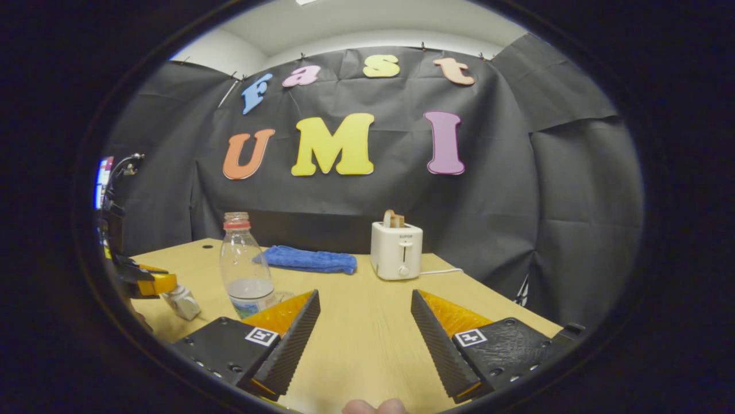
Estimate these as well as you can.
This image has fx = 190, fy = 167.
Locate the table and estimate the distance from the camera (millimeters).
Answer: (367, 345), 221 mm
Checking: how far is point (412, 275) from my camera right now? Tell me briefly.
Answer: About 491 mm from the camera.
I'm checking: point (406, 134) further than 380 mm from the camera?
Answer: yes
